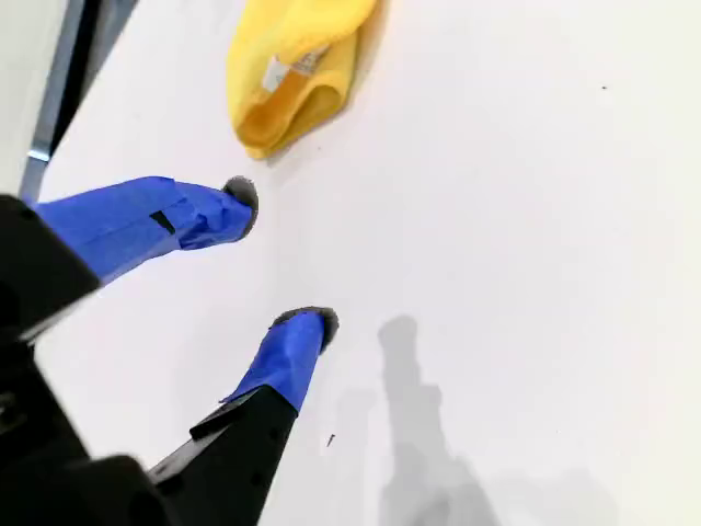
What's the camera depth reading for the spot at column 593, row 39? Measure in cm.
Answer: Looks like 14.9cm.
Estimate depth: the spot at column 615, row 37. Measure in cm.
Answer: About 14.5cm from the camera.
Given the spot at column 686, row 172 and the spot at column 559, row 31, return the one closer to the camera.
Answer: The nearer one is the spot at column 686, row 172.
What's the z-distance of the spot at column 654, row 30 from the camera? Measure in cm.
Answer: Approximately 13.8cm.
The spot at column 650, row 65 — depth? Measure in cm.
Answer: 13.8cm.
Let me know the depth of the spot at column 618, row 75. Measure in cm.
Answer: About 14.3cm.
